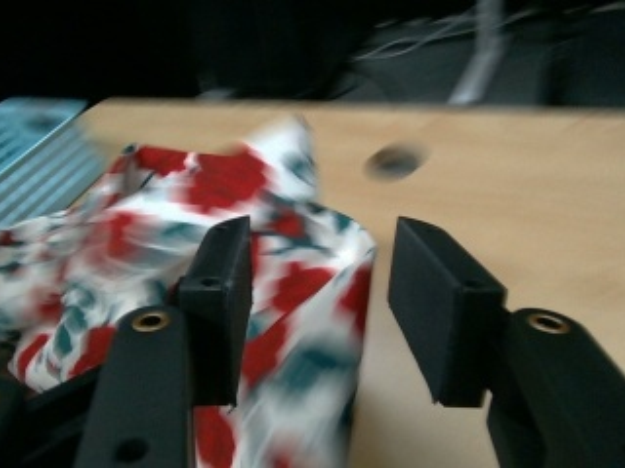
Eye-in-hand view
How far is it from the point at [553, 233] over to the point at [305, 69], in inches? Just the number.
59.4
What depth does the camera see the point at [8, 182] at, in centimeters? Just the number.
42.4
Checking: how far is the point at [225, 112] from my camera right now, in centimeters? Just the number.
55.0
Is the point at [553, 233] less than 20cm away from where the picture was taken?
no
